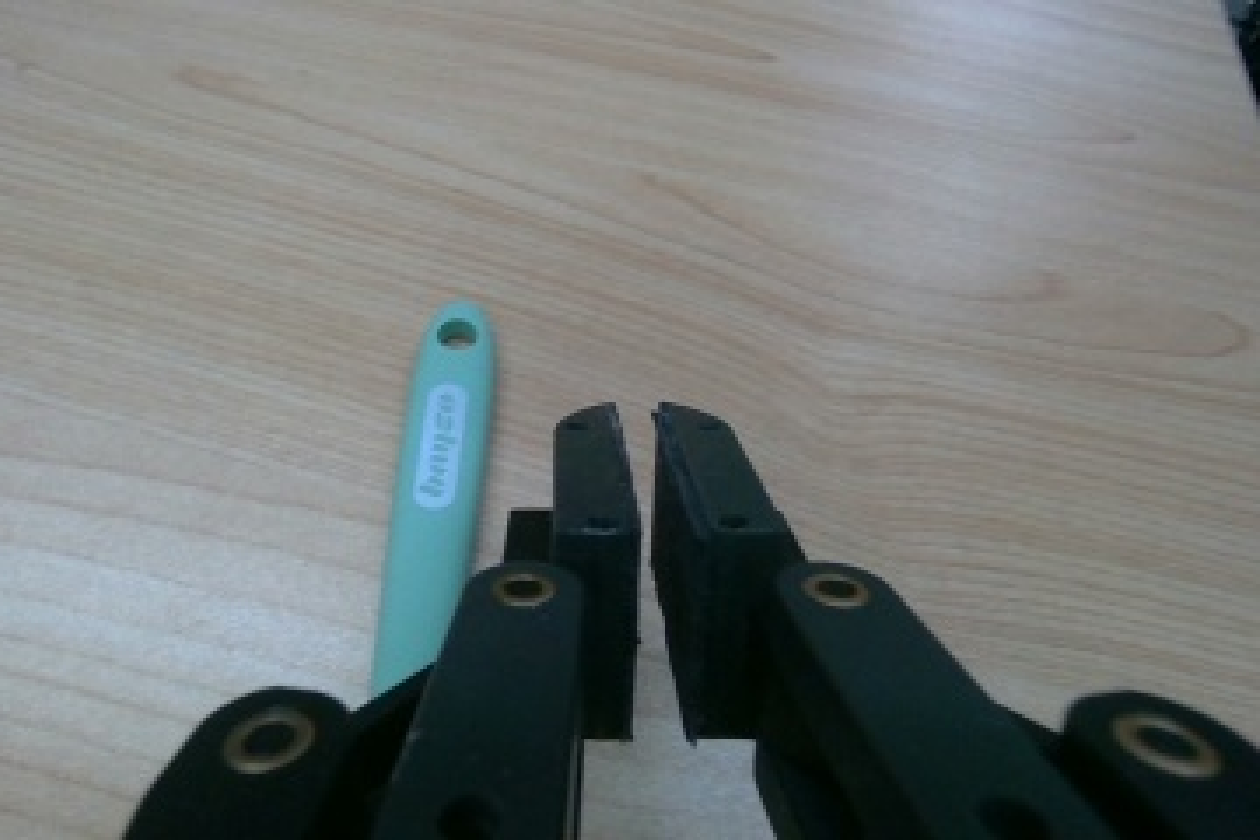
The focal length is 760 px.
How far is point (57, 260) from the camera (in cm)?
15.2
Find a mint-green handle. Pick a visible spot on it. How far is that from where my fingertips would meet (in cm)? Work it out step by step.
Where the fingertips would meet: at (632, 478), depth ≈ 11.2 cm
Mint-green handle: at (453, 393), depth ≈ 13.6 cm
Forward = object depth - fingertip depth = 13.6 - 11.2 = 2.4 cm
Right of the fingertips ≈ -3.0 cm
Down from the fingertips ≈ -1.3 cm
Total distance = √(forward² + right² + down²) = √(2.4² + (-3.0)² + (-1.3)²) = 4.1 cm
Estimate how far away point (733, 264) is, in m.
0.167
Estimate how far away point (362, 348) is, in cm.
14.8
